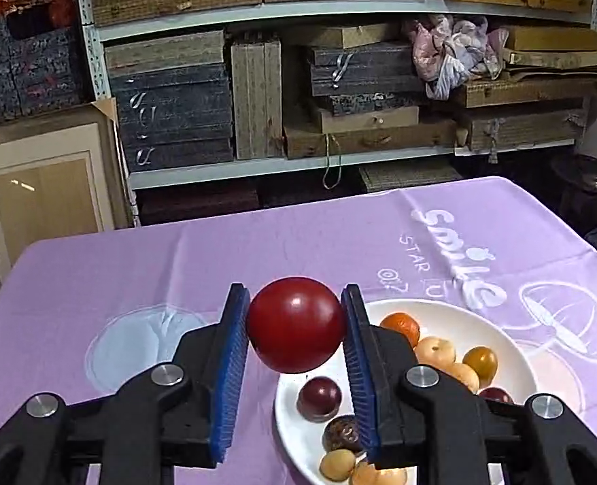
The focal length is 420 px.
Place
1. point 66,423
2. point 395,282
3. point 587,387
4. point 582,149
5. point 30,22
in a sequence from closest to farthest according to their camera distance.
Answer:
1. point 66,423
2. point 587,387
3. point 395,282
4. point 30,22
5. point 582,149

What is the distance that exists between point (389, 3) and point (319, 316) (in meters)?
1.341

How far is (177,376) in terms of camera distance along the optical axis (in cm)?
8.3

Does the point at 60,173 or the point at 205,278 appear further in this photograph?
the point at 60,173

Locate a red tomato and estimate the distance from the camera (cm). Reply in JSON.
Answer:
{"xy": [296, 333], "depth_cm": 11.2}

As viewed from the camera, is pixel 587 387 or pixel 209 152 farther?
pixel 209 152

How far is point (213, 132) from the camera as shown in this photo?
136.9cm

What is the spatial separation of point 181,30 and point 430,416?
4.471ft

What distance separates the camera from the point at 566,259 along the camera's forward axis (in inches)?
22.01

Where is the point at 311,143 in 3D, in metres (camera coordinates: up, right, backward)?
(0.338, 0.043, -1.400)

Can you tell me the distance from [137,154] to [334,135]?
2.283 ft

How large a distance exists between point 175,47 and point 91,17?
0.300 m

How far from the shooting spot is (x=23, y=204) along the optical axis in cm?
122.5

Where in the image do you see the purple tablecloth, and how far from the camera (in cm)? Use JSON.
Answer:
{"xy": [172, 265], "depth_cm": 61.7}

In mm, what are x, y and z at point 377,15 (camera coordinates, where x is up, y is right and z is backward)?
(801, 288, -1317)

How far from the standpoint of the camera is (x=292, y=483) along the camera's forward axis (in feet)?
1.116

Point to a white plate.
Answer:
[515,343]

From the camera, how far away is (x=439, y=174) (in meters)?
1.496

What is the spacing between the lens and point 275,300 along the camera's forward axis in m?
0.116

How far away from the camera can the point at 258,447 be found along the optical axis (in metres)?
0.374
